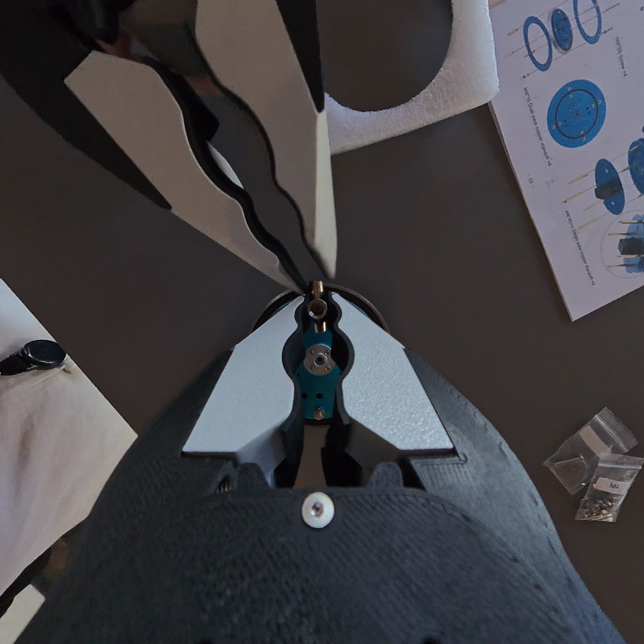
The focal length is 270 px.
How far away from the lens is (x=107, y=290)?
0.608ft

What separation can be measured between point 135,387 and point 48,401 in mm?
143

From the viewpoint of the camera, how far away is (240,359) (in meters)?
0.092

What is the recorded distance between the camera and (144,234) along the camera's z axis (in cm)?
18.1

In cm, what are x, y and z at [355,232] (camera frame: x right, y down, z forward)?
(2.3, -6.2, 18.5)

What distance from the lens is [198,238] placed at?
18.2 cm

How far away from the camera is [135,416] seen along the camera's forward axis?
0.199 m

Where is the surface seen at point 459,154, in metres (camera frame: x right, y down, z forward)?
(0.091, -0.112, 0.180)

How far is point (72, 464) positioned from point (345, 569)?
363 mm

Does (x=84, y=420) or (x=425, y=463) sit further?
(x=84, y=420)

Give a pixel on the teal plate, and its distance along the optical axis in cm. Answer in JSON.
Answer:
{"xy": [315, 387], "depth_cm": 16.7}

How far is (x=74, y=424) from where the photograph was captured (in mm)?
276

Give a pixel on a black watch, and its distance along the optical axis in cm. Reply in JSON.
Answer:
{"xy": [38, 356], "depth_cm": 25.7}

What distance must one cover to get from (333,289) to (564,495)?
25.1 centimetres

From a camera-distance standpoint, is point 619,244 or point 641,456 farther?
point 641,456

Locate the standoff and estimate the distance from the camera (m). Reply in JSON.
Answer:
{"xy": [316, 307], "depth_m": 0.131}

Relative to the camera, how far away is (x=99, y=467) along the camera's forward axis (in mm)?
305

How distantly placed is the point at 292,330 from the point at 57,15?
0.110m

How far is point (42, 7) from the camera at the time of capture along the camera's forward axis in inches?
2.77

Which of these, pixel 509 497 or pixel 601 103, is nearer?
pixel 509 497
